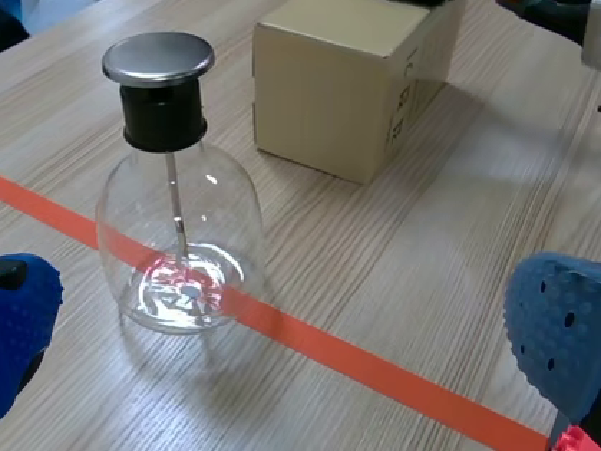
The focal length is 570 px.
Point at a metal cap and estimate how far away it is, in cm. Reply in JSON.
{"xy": [164, 58], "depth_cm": 24.3}
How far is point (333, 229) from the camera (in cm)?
38.6
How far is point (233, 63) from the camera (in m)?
0.550
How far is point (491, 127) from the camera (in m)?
0.456
